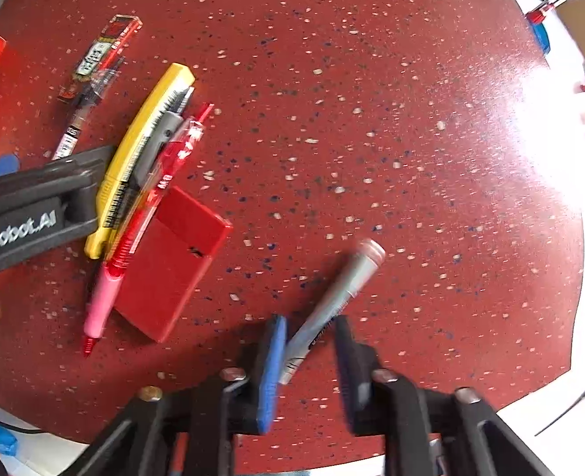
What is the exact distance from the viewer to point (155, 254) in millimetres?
116

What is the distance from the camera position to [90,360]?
120 mm

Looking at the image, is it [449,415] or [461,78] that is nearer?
[449,415]

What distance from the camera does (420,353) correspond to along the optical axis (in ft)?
0.416

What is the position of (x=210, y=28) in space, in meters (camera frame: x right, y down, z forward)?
(-0.047, -0.115, 0.113)

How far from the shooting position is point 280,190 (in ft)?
0.394

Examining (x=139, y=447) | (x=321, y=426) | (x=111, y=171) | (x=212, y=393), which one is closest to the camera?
(x=139, y=447)

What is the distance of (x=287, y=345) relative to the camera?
12.1 centimetres

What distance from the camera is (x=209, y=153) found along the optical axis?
11.8 cm

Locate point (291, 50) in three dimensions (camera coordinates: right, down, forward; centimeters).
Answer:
(-0.2, -9.5, 11.5)

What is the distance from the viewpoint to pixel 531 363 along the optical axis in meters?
0.131

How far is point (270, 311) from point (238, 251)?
31mm

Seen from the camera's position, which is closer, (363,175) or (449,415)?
(449,415)

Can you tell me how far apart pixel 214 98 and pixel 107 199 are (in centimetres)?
6.9

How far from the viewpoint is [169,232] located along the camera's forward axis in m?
0.116

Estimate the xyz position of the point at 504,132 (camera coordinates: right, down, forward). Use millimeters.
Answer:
(126, -67, 120)

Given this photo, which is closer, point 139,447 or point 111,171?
point 139,447

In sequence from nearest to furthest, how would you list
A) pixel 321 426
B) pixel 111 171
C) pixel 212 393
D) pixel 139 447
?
pixel 139 447 → pixel 212 393 → pixel 111 171 → pixel 321 426

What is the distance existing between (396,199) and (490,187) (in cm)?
6.1

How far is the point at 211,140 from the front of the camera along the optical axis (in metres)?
0.118

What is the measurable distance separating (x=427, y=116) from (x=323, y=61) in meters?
0.060

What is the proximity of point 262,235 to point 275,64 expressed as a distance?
0.085 metres
